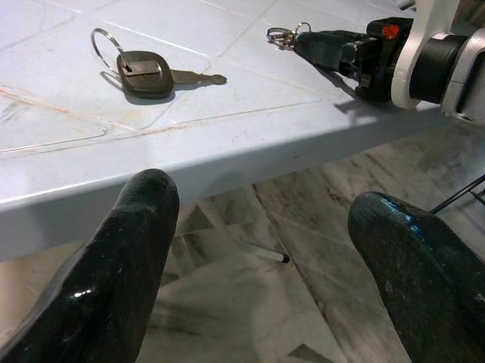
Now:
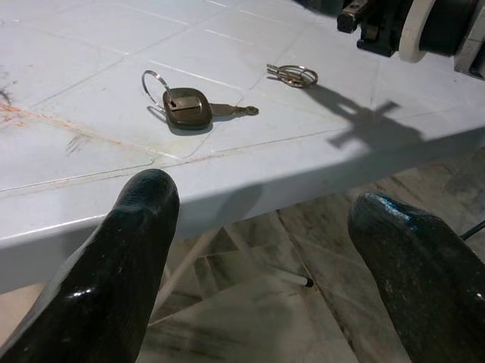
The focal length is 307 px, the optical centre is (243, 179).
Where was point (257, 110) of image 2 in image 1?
[225, 78]
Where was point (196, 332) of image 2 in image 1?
[173, 310]
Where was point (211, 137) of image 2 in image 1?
[173, 107]
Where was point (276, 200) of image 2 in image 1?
[244, 176]
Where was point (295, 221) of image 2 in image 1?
[272, 199]
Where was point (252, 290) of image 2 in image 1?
[229, 267]
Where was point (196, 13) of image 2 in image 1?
out of view
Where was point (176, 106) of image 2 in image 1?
[131, 71]
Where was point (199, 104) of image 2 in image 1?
[159, 70]
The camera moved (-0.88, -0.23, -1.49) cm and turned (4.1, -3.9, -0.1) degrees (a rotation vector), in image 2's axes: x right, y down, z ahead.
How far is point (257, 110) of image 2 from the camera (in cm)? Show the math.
Same point in image 1: (225, 78)
Lens distortion: small
Without the rotation = (225, 78) rotated by (-4.1, 3.9, 0.1) degrees = (246, 102)
Shift in x = 246 - 257 = -11 px
Pixels from centre = 246 - 243 = 3 px
Depth = (focal length * move right - pixels from centre * move ahead) / shift = (307 * (-0.88) - 3 * (-1.49)) / (-11) = (-270.16 - (-4.47)) / (-11) = -265.69 / (-11) = 24.2 cm
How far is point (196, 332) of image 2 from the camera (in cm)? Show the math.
Same point in image 1: (173, 310)
Lens distortion: small
Without the rotation = (173, 310) rotated by (-4.1, 3.9, 0.1) degrees = (192, 335)
Shift in x = 192 - 196 = -4 px, too small to triangulate
Depth by eye ≈ 81.3 cm
